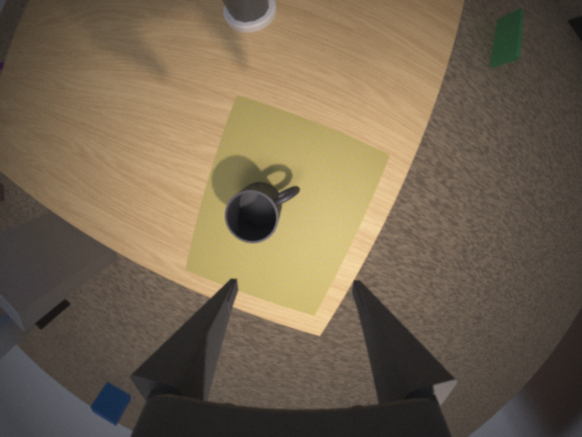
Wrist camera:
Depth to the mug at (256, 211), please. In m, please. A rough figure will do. 0.42 m
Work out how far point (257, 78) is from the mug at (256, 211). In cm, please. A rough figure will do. 22 cm
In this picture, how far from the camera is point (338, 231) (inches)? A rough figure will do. 17 in
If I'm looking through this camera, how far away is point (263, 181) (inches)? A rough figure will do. 16 in
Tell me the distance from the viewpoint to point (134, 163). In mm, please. 404 mm
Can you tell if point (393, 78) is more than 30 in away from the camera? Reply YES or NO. NO
